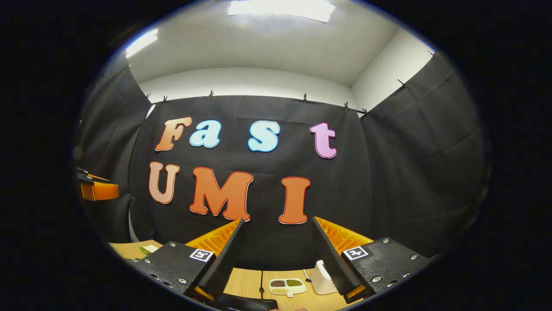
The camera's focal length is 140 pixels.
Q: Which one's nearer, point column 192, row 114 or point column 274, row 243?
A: Point column 274, row 243
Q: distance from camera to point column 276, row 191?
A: 73.6 cm
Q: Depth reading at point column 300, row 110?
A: 104.8 cm
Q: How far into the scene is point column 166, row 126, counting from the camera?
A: 77.5 cm
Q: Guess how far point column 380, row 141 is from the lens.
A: 89.8 cm
